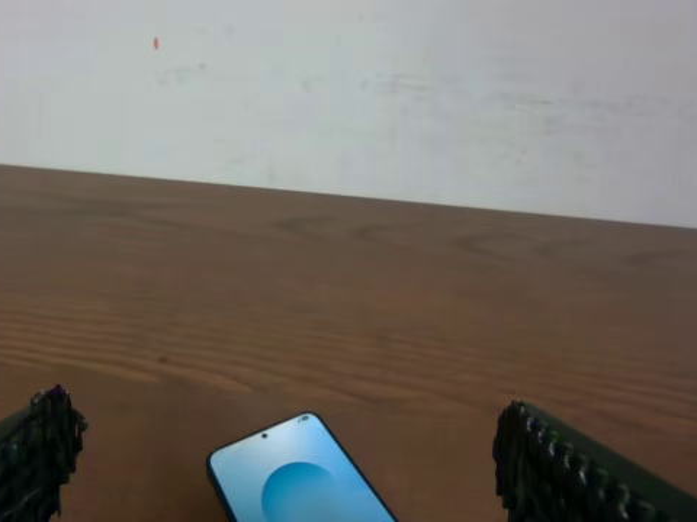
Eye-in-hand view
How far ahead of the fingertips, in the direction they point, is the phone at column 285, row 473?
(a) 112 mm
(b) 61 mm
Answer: a
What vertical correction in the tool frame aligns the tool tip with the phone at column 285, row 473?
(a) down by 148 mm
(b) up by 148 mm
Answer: a
